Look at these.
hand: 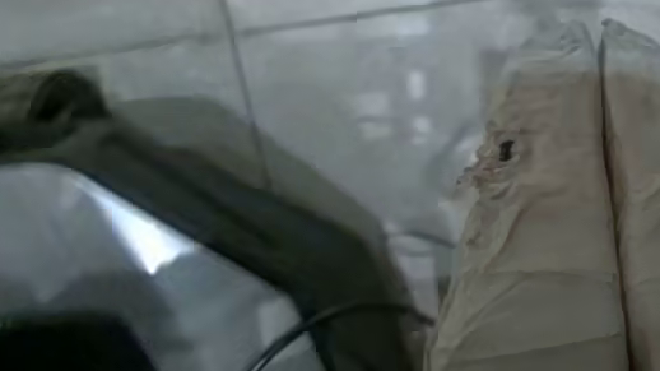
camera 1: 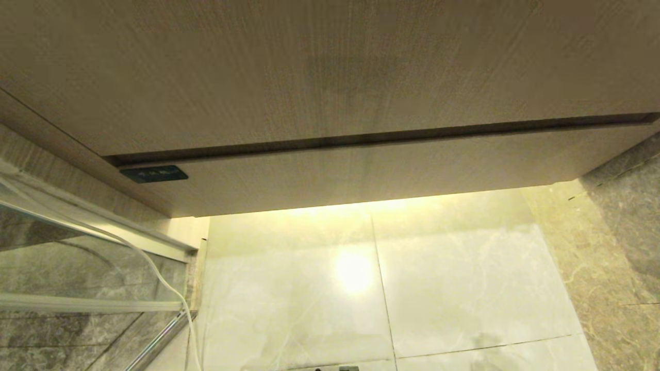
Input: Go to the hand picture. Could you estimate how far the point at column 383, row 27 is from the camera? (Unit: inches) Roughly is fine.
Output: 26
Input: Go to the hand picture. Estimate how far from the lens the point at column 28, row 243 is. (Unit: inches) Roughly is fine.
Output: 19
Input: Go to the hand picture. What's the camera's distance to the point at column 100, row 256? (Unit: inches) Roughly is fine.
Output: 20
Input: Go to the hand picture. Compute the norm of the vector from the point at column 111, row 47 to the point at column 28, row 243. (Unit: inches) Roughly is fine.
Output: 10
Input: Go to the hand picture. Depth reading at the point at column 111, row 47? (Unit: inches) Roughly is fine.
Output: 27
